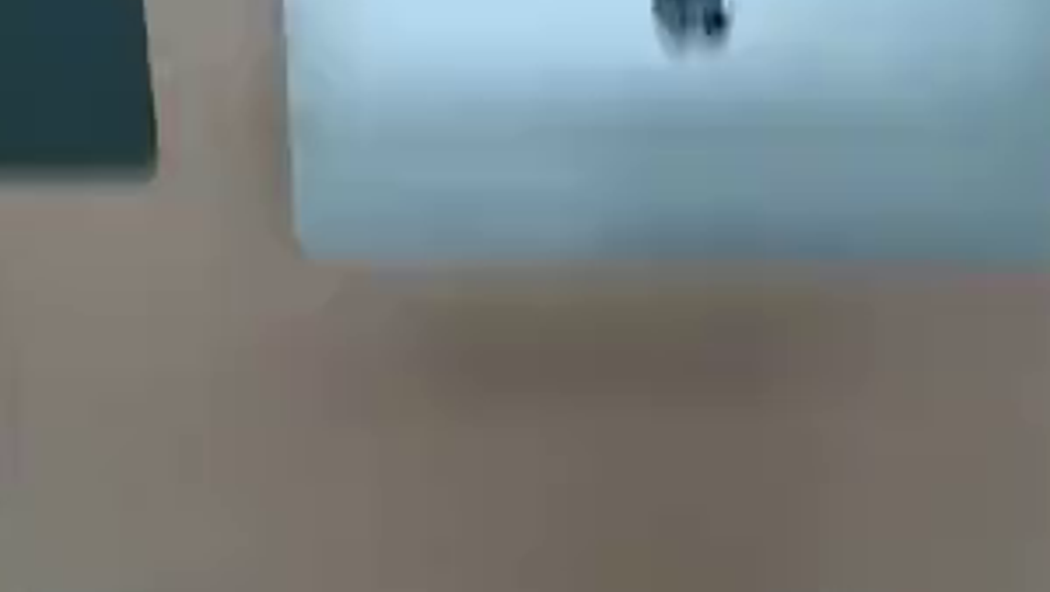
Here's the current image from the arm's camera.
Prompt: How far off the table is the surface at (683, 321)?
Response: 0.0 cm

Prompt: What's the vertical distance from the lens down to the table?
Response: 51.7 cm

